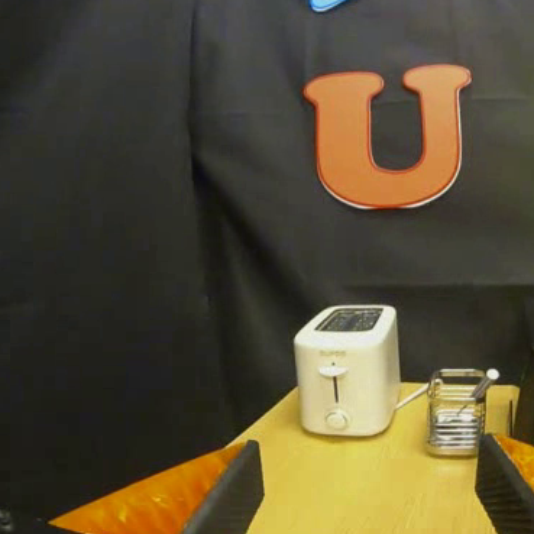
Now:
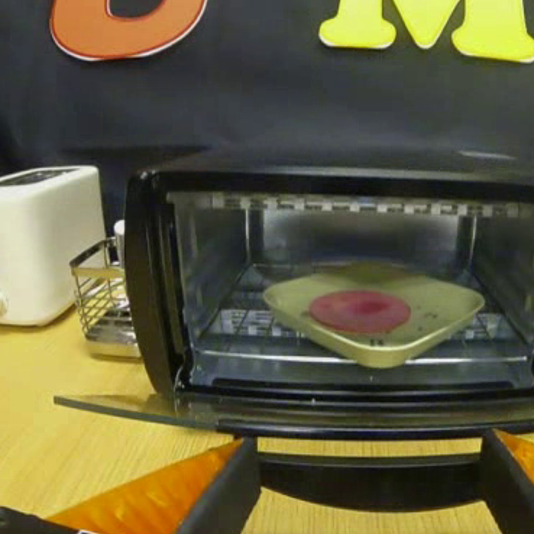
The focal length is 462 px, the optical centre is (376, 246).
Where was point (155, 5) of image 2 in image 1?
[416, 158]
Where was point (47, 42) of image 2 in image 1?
[316, 187]
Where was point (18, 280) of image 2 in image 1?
[361, 403]
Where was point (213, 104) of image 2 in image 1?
[482, 247]
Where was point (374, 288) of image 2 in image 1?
out of view
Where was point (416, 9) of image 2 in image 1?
out of view
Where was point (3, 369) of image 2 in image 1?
[358, 471]
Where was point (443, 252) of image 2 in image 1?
out of view
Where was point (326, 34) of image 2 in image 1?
out of view
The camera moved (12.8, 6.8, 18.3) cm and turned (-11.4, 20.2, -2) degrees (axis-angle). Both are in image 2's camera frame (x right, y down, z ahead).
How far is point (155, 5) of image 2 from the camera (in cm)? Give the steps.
Match in image 1: (416, 158)
Lens distortion: too large to triangulate
Depth by eye ≈ 52.3 cm
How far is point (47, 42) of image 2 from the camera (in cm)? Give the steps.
Match in image 1: (316, 187)
Lens distortion: too large to triangulate
Depth by eye ≈ 49.6 cm
